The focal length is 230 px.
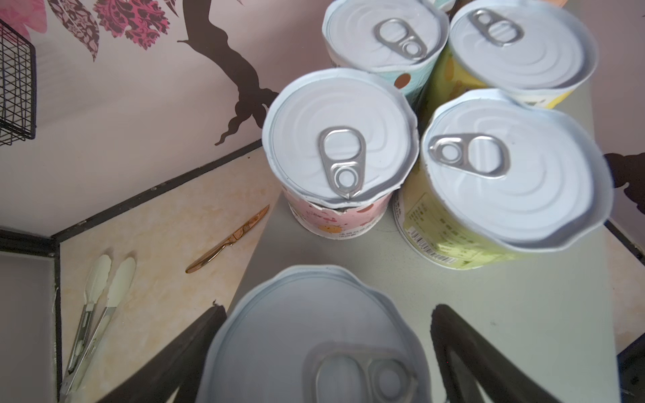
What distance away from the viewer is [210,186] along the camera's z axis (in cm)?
56.4

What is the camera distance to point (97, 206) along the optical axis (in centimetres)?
54.9

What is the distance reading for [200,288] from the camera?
0.47 meters

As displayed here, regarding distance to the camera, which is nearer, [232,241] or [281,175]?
[281,175]

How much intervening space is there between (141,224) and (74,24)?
1.229 feet

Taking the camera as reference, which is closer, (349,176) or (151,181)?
(349,176)

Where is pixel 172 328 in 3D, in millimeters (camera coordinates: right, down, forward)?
(-307, 255, 450)

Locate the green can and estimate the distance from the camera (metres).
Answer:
(513, 167), 0.099 metres

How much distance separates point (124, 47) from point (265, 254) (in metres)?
0.43

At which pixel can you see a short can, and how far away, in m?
[310, 352], 0.075 m

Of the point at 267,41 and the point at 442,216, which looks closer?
the point at 442,216

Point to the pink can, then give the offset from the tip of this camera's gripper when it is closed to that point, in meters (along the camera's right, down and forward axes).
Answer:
(340, 153), offset (0.007, -0.068, 0.011)

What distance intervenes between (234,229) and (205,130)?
0.759 ft

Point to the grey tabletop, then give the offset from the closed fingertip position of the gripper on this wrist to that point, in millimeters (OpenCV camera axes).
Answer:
[506,314], offset (104, 15, 35)

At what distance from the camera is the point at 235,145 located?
61.9 centimetres

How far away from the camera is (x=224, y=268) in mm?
488

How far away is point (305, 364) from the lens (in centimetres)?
7.4

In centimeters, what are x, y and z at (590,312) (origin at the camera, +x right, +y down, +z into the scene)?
(14.9, 6.4, 12.8)

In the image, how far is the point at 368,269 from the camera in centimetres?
14.2

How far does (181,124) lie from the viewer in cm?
50.0

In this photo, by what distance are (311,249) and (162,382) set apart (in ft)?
0.31
